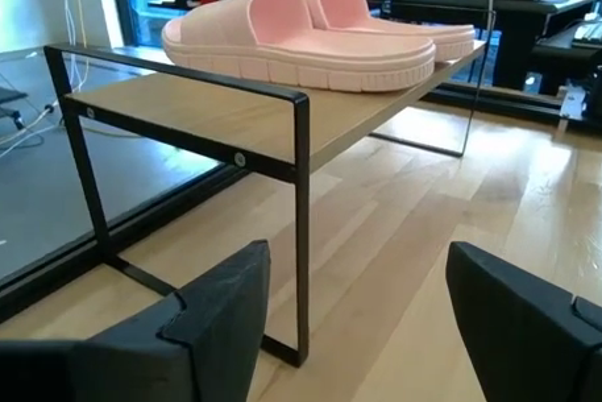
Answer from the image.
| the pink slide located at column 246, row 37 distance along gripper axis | 22.5 cm |
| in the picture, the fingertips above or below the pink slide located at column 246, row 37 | below |
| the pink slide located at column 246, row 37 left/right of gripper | left |
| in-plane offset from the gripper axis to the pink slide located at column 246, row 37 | 6.5 cm left, 5.3 cm up |
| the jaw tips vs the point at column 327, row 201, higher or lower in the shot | lower |
